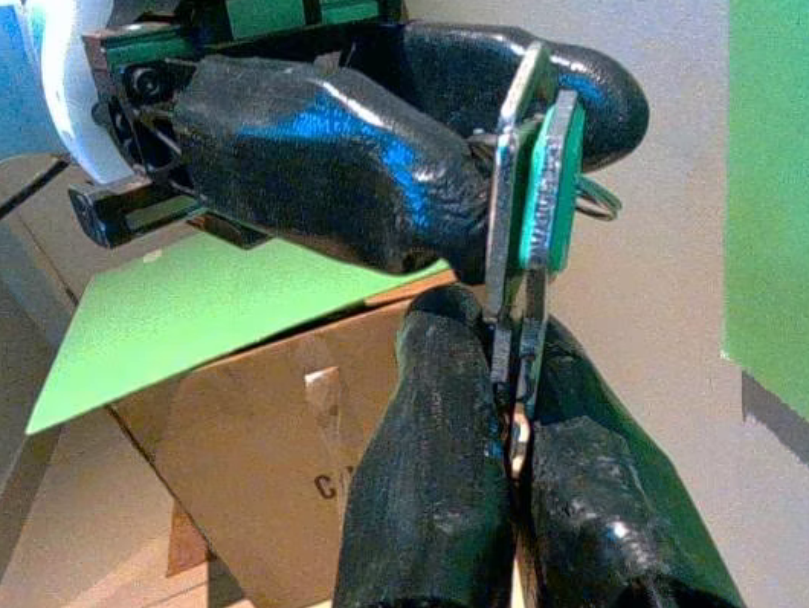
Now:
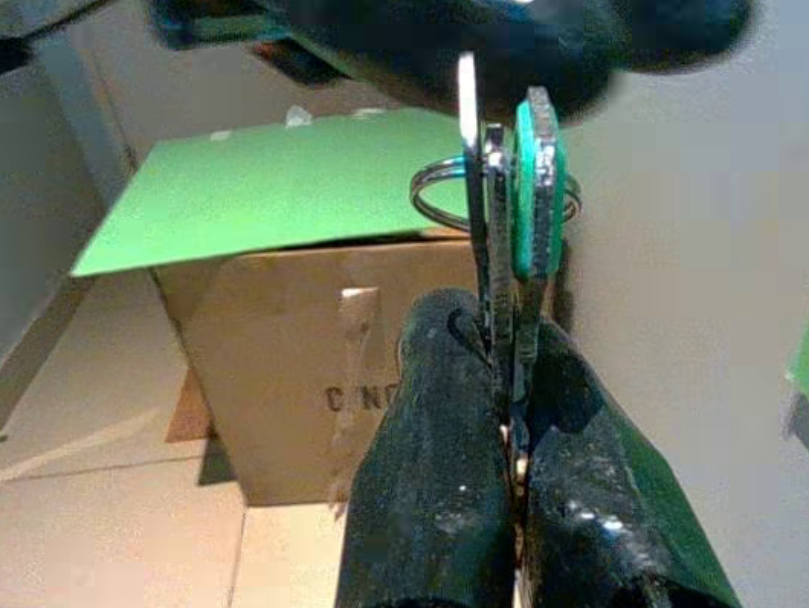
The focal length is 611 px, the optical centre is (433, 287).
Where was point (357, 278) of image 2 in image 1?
[315, 362]
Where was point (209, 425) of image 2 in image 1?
[206, 548]
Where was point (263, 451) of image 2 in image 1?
[266, 560]
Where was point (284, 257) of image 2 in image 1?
[238, 360]
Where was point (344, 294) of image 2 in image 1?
[306, 380]
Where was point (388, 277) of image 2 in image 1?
[344, 353]
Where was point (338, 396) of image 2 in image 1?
[327, 483]
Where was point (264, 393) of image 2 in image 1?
[253, 500]
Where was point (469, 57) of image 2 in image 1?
moved
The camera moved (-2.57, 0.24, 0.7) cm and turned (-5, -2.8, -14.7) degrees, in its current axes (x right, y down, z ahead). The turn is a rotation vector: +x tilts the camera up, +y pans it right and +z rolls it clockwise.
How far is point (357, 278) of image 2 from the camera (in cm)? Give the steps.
In image 1: (315, 362)
Lens distortion: small
With the camera's turn undone = (315, 362) rotated by (5, 2.8, 14.7) degrees = (338, 280)
Disparity in x = 338 − 357 = -19 px
Pixels from centre = 338 − 433 = -95 px
Depth = (focal length × move right − pixels from centre × move ahead) / disparity = (611 × (-2.57) − (-95) × 0.7) / (-19) = (-1570.27 − (-66.5)) / (-19) = -1503.77 / (-19) = 79.1 cm
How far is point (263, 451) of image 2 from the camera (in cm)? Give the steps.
In image 1: (266, 560)
Lens distortion: small
With the camera's turn undone = (266, 560) rotated by (5, 2.8, 14.7) degrees = (248, 451)
Disparity in x = 248 − 263 = -15 px
Pixels from centre = 248 − 433 = -185 px
Depth = (focal length × move right − pixels from centre × move ahead) / disparity = (611 × (-2.57) − (-185) × 0.7) / (-15) = (-1570.27 − (-129.5)) / (-15) = -1440.77 / (-15) = 96.1 cm
